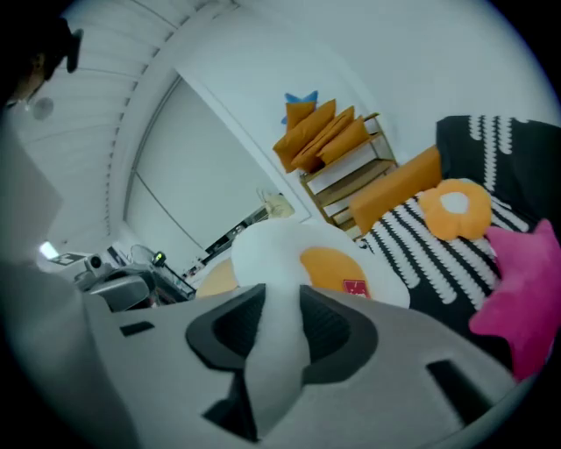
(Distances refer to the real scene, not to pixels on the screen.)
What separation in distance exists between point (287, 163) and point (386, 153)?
85.0 centimetres

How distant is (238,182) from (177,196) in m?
1.08

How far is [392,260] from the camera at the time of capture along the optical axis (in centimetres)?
39.2

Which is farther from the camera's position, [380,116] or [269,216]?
[269,216]

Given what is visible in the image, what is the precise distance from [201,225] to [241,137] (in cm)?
139.4

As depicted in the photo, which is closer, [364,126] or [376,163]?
[364,126]

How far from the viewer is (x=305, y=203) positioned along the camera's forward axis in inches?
50.25

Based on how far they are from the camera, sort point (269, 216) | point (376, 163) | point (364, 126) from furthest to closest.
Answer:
point (269, 216)
point (376, 163)
point (364, 126)

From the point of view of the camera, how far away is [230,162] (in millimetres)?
1280

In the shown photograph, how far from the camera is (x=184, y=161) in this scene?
1.35 m

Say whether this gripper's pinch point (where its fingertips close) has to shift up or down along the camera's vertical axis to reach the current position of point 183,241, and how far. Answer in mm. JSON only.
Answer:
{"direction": "down", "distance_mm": 334}

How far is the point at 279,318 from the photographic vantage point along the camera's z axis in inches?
3.70

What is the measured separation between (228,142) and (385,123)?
1.41 metres

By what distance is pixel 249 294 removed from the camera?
8.6 cm

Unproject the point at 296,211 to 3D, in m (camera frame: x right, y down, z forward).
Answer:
(0.148, -0.079, 1.321)

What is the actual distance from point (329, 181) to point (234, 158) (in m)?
0.96

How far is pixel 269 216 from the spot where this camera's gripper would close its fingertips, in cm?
135.0

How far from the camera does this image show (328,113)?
26.72 inches

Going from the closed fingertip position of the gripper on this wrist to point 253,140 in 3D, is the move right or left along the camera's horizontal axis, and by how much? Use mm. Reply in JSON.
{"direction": "left", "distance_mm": 243}

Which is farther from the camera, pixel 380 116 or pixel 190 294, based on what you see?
pixel 190 294

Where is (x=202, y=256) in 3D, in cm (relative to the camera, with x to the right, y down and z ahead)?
(-142.2, 65.7, 210.7)

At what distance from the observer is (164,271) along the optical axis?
6.961 ft

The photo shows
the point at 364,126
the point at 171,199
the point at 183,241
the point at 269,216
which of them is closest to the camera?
the point at 364,126

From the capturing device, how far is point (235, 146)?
119.0 centimetres

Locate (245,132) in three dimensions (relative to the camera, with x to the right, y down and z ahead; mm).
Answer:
(-320, -771, 1034)

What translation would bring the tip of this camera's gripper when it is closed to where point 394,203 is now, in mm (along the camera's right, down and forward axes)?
(516, -124, 383)

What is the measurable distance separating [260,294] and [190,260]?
281.8cm
